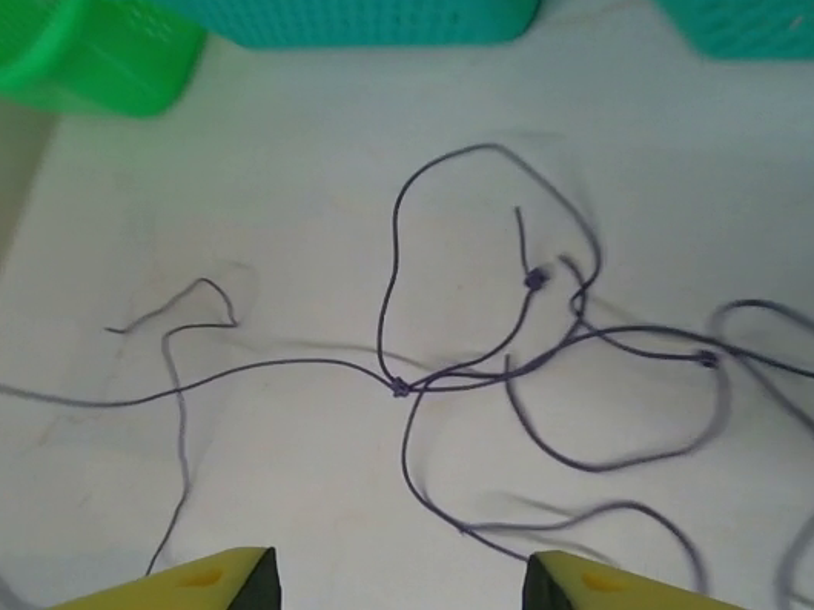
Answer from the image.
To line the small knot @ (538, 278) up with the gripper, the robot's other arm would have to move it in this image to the left.
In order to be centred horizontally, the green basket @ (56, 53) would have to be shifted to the right.
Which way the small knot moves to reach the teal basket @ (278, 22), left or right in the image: left.
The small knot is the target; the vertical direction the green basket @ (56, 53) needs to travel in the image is down.
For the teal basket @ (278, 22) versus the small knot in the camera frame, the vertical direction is up.
